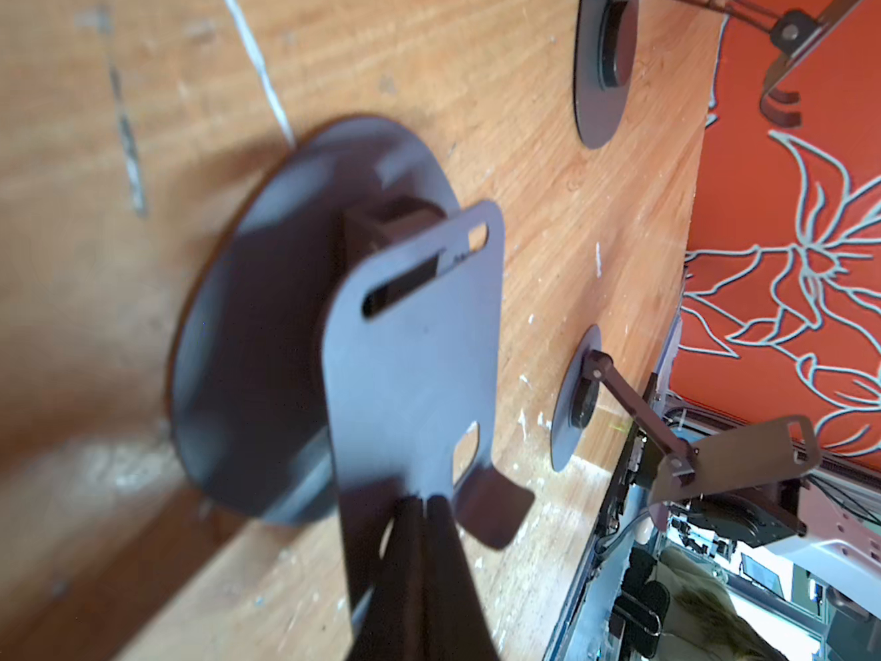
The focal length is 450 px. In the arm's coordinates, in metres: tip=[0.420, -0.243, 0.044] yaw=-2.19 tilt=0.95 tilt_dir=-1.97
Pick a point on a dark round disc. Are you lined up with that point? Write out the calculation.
Dark round disc: at (249, 405)
Where the gripper would land if it went straight down: (345, 469)
Gap right in the picture ≈ -0.024 m
Gap up in the picture ≈ 0.030 m
Picture right, in the arm's axes = (cos(yaw), sin(yaw)) = (cos(-2.19), sin(-2.19)) = (-0.580, -0.814)
Picture up, in the arm's axes = (-sin(yaw), cos(yaw)) = (0.814, -0.580)
Move = gap right × picture right + gap up × picture up = -0.024 × (-0.580, -0.814) + 0.030 × (0.814, -0.580) = (0.038, 0.002) m
Target = tip + move = (0.420, -0.243) + (0.038, 0.002) = (0.458, -0.241) m
Length of the move = √(0.038² + 0.002²) = 0.038 m
Lined up (within 0.02 m)? 0.038 ≥ 0.02, so no
